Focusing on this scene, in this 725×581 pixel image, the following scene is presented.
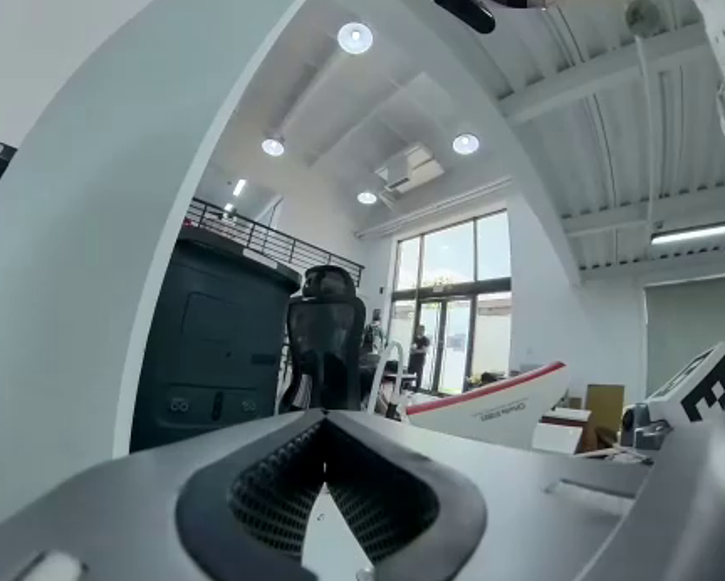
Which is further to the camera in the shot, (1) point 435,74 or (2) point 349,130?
(2) point 349,130

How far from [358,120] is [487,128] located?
437.0 cm

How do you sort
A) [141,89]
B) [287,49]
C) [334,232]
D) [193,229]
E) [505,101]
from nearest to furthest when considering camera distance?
[141,89], [193,229], [505,101], [287,49], [334,232]

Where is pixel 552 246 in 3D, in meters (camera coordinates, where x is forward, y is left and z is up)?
(2.821, -2.393, 0.534)

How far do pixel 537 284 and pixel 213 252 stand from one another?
5200 mm

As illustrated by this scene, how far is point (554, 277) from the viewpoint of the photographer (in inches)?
161.55

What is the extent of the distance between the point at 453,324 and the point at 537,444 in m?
4.871

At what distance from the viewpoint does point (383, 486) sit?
0.066 meters

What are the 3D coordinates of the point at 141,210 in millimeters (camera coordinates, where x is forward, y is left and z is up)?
(196, 225, 83)

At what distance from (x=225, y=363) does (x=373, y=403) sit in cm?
43.4

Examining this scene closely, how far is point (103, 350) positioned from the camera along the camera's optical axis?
0.165 meters

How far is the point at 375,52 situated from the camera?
338.6 cm

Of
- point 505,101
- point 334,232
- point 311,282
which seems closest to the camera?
point 311,282

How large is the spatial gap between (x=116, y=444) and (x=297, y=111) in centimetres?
605.3

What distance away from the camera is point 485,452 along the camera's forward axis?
67 millimetres

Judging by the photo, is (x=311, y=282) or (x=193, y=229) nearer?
(x=193, y=229)

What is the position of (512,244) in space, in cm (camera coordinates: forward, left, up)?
(478.2, -304.2, 90.5)

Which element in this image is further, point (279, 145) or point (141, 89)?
point (279, 145)

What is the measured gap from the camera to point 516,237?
187.06 inches

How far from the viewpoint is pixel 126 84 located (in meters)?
0.168

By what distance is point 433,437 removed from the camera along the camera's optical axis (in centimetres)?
8.1

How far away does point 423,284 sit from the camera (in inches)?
253.85

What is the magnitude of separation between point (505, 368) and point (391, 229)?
14.922ft
